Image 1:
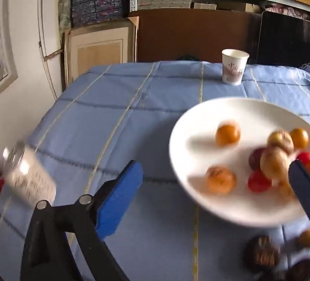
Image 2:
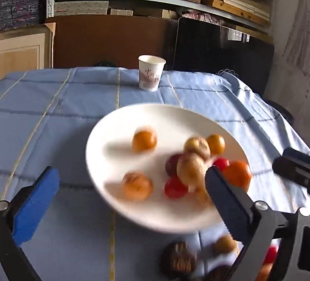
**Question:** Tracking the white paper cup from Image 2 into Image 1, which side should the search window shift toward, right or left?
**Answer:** right

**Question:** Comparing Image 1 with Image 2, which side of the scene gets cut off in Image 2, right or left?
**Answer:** left

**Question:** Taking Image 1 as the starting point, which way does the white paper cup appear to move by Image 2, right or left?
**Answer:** left

